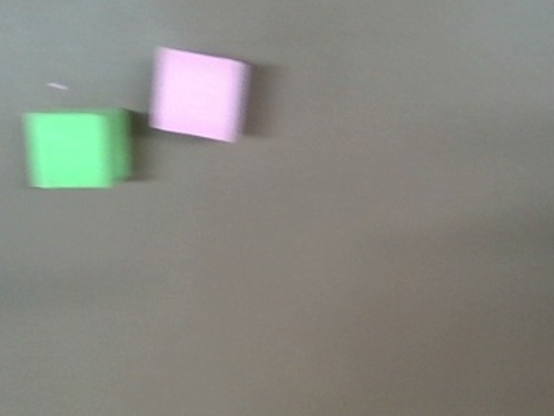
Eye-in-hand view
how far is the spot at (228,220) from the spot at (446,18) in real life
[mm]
263 mm

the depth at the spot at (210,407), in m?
0.598 m

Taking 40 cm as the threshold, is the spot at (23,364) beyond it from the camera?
yes

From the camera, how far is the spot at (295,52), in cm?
51.6 cm

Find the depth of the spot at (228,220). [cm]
55.3 cm

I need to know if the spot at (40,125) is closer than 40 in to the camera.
yes

